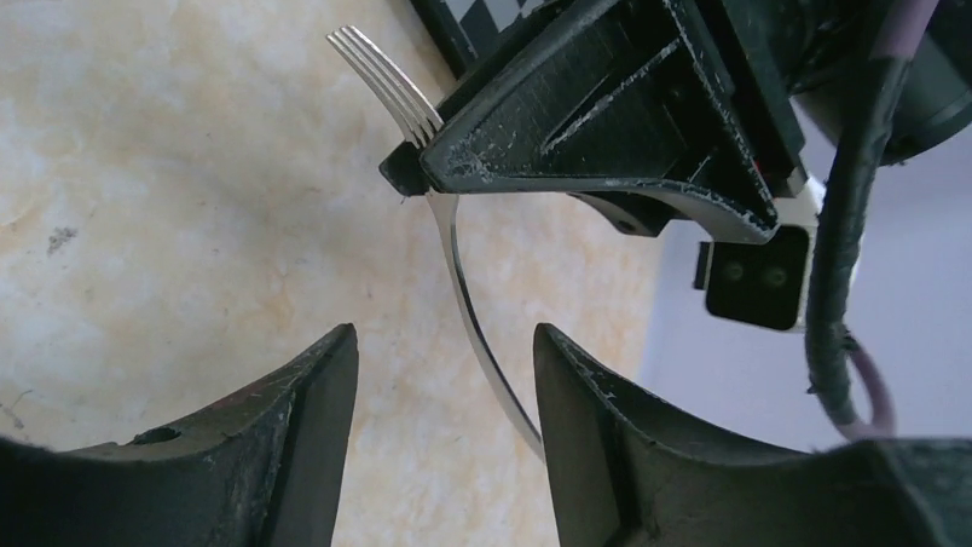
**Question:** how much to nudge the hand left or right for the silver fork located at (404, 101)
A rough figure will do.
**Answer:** 1 cm to the left

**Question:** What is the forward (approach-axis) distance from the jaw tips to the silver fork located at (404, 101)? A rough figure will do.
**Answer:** ~4 cm

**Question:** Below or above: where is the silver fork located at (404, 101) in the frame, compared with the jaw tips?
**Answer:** above

